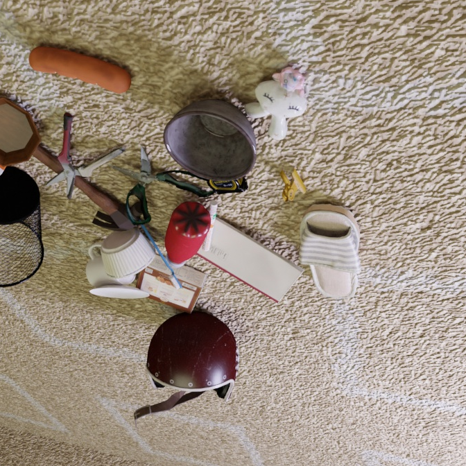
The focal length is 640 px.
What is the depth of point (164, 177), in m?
1.16
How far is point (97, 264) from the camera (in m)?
1.40
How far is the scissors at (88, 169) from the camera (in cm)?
115.5
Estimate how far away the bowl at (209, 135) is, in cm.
97.0
